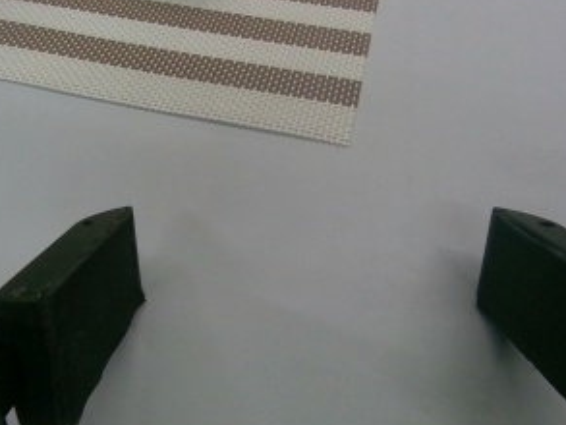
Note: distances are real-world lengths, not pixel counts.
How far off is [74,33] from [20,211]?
2.64 inches

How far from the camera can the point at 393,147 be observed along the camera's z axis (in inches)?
4.72

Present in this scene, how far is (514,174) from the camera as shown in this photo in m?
0.12

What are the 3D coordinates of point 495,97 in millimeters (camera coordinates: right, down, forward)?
(65, -35, 130)

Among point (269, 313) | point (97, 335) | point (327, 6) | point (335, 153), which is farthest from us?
point (327, 6)

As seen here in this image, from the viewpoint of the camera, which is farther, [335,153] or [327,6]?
[327,6]

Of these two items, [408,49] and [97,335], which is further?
[408,49]

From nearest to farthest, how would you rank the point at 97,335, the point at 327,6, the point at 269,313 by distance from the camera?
the point at 97,335, the point at 269,313, the point at 327,6

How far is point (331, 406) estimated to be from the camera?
0.09 meters

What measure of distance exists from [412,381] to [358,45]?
103mm

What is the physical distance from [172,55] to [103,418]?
106mm

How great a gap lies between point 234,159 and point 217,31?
5.2 centimetres

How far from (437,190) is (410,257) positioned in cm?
2.2

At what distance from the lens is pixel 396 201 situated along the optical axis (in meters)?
0.11

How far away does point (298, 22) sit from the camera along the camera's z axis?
0.469 feet

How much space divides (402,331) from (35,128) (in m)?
0.12

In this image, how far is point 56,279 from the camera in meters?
0.06

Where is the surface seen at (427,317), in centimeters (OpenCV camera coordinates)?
(3.4, 2.4, 9.9)

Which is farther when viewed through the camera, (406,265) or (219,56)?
(219,56)

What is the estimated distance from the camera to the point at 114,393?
3.55 inches

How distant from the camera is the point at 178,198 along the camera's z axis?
11.1 centimetres

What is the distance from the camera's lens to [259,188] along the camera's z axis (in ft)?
0.37

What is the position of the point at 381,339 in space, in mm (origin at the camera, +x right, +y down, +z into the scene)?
(22, 29, 96)
